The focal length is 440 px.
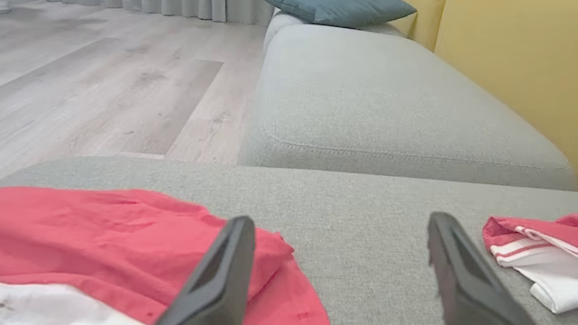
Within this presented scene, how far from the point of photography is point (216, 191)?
428 millimetres

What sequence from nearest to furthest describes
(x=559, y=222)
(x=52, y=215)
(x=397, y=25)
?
(x=52, y=215)
(x=559, y=222)
(x=397, y=25)

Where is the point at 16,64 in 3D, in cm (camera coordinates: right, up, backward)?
(-116.7, 41.9, -203.7)

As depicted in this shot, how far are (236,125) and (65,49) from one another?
50.24 inches

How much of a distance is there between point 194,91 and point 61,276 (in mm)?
1744

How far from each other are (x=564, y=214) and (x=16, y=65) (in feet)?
7.280

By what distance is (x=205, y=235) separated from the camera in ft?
0.927

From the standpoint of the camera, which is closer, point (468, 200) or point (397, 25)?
point (468, 200)

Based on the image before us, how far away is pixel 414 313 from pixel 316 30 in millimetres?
1314

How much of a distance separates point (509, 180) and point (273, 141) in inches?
14.80

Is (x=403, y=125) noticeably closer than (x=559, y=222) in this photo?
No

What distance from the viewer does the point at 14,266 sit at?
0.249 meters

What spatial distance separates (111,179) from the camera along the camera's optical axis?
44.5 cm

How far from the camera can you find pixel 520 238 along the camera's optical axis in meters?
0.331

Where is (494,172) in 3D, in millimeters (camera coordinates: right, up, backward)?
(322, -16, -660)

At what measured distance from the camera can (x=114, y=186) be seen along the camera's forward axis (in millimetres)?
433

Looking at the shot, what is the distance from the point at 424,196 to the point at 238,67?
80.79 inches

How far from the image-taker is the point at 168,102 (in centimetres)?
178.2

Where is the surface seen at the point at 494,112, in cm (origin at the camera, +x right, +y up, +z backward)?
(40.1, 9.9, -82.7)

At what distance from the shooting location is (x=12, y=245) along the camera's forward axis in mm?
257

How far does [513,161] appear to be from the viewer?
66.9cm

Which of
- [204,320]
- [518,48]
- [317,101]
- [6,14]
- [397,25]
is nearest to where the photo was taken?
[204,320]

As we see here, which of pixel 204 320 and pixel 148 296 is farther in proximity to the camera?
pixel 148 296
